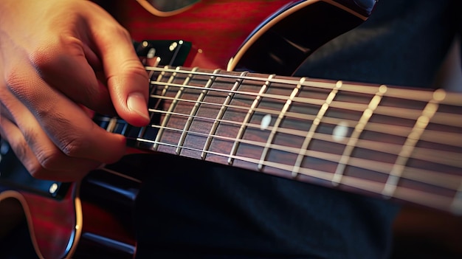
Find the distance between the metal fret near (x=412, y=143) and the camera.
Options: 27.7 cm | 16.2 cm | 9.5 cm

27.7 cm

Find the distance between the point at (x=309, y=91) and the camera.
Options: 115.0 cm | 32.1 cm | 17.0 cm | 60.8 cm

32.1 cm

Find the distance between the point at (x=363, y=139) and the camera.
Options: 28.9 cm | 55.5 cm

28.9 cm

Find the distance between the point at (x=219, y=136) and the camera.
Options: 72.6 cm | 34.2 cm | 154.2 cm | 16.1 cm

34.2 cm

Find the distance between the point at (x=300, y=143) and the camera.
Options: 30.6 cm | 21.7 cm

30.6 cm

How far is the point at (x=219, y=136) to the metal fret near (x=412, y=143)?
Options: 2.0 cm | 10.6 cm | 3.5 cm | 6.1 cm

10.6 cm

